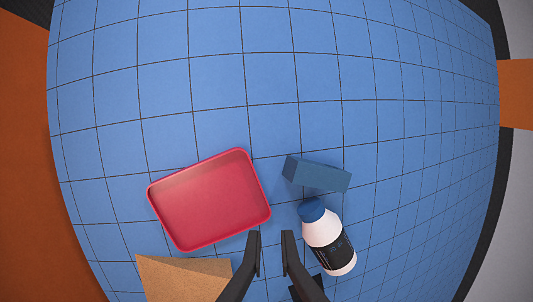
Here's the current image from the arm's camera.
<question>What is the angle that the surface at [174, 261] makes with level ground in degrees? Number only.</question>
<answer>90</answer>
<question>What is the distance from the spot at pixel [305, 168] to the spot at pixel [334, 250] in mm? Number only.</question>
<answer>106</answer>
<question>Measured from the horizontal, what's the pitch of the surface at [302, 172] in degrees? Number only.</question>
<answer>0</answer>
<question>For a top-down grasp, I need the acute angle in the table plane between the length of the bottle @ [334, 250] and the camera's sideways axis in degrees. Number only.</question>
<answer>59</answer>
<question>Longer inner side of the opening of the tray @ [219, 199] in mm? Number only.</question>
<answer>116</answer>
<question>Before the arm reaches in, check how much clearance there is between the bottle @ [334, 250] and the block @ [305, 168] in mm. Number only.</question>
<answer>13</answer>
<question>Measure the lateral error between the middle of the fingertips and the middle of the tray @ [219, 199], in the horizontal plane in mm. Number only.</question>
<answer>46</answer>
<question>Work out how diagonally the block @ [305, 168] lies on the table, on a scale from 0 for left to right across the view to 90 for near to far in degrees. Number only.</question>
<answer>15</answer>
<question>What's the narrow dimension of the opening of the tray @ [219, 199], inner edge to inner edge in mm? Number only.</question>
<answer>88</answer>
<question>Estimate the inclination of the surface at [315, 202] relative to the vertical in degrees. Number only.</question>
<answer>0</answer>
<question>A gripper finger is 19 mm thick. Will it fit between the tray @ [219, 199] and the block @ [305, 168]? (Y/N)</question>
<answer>Y.</answer>
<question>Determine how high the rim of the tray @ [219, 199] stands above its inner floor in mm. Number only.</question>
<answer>9</answer>
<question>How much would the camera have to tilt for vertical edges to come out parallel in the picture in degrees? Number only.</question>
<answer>74</answer>
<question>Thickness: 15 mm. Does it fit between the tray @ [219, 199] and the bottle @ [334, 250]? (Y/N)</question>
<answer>Y.</answer>
